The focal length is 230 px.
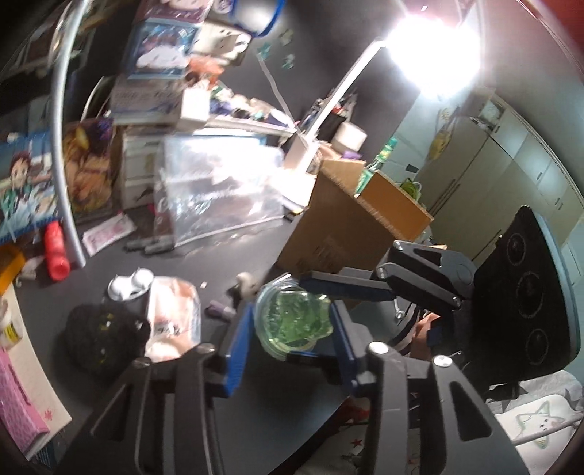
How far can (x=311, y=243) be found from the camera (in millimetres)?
299

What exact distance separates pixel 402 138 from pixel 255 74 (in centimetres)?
90.5

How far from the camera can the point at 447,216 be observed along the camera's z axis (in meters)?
2.254

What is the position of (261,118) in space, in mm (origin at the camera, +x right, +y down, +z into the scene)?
(-57, -247, 378)

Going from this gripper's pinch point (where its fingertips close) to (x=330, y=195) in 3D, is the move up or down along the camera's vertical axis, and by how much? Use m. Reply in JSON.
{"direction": "up", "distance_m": 0.092}

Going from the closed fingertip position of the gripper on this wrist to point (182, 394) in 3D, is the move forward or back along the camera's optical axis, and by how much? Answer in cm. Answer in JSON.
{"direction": "back", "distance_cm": 7.7}

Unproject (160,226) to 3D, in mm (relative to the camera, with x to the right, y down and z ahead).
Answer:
(-190, -30, 284)

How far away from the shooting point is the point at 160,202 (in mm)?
268

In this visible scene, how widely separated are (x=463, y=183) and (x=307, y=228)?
2.742 m

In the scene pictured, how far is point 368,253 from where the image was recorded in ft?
0.767

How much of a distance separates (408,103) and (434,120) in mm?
1365

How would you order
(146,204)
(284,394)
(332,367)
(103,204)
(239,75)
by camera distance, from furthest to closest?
1. (239,75)
2. (146,204)
3. (103,204)
4. (284,394)
5. (332,367)

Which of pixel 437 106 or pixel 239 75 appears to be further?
pixel 437 106

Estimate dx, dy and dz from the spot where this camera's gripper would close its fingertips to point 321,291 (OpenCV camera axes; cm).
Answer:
(1.7, -0.9, -0.5)

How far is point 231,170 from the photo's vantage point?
324 mm

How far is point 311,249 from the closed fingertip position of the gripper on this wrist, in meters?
0.176

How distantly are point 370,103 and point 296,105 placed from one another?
25.0 cm

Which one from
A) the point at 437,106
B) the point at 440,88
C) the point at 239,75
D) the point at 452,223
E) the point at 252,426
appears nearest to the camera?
the point at 252,426

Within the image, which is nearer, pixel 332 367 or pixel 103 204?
pixel 332 367

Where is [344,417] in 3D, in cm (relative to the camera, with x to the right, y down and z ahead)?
(11.9, 38.4, 38.8)

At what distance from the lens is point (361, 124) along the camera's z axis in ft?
2.084

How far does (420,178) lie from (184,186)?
2.841m

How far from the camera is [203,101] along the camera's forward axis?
24.5 cm

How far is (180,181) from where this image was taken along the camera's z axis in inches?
10.38

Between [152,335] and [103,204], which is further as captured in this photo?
[103,204]

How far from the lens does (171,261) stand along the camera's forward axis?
274 mm

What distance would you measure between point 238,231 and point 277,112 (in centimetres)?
24.2
